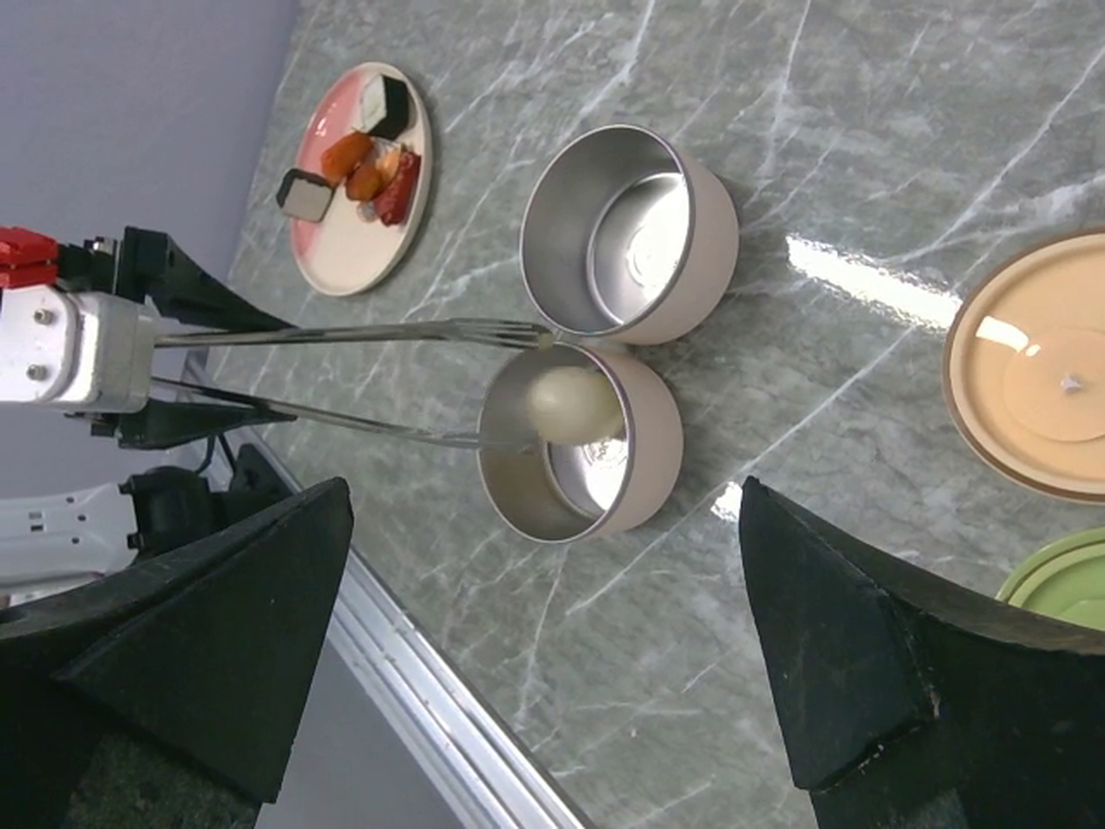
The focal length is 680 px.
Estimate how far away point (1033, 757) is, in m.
0.057
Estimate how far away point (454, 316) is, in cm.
53.8
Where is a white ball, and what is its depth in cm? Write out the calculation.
Location: (574, 405)
Opposite edges: (564, 368), (583, 443)
Apparent span = √((583 - 564)² + (443 - 368)²) = 77 px
Actual span ≈ 4.7 cm
Depth = focal length × actual span / apparent span = 680 × 4.7 / 77 = 41.5 cm
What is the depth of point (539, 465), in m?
0.453
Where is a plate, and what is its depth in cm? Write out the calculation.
Location: (1026, 337)
Opposite edges: (1024, 253), (1024, 484)
Apparent span = 484 - 253 = 231 px
Actual span ≈ 9.9 cm
Depth = focal length × actual span / apparent span = 680 × 9.9 / 231 = 29.1 cm
